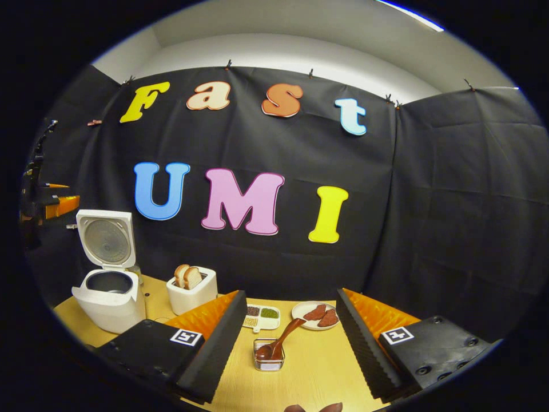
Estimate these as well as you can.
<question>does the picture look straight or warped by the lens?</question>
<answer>warped, with a round fisheye look</answer>
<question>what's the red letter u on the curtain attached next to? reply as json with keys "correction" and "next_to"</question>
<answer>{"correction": "the letter u is blue, not red", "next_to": "the letter m"}</answer>
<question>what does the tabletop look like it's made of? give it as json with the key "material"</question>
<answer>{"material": "wood"}</answer>
<question>Which is nearer to the camera, would you say: the spot at pixel 179,234 or the spot at 319,316?</question>
<answer>the spot at 319,316</answer>
<question>30 centimetres: is the divided grain tray at 262,316 farther than that from the camera?</question>
<answer>yes</answer>
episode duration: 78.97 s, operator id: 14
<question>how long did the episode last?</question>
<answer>the episode lasted 78.97 s.</answer>
